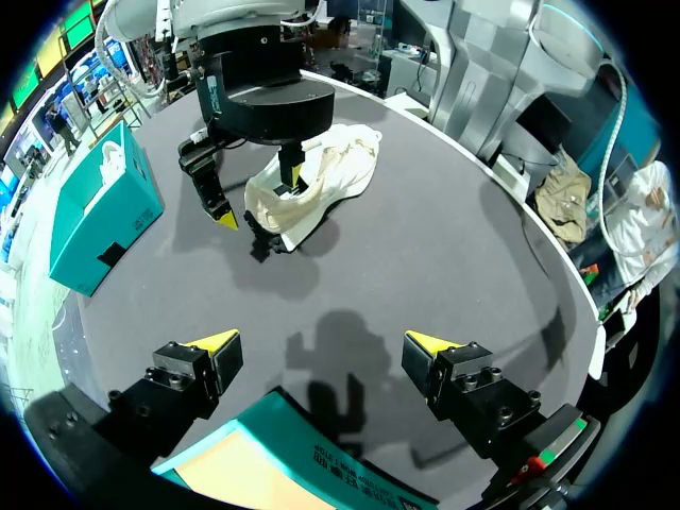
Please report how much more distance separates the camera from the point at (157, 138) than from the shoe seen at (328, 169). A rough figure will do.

about 7 inches

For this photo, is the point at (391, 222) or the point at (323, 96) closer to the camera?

the point at (323, 96)

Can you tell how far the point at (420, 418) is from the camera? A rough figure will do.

about 9 inches

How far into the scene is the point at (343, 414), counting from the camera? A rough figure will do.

about 10 inches

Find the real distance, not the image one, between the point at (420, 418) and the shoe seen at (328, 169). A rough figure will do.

about 15 inches

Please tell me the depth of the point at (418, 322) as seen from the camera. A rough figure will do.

about 12 inches

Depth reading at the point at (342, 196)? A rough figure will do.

about 14 inches

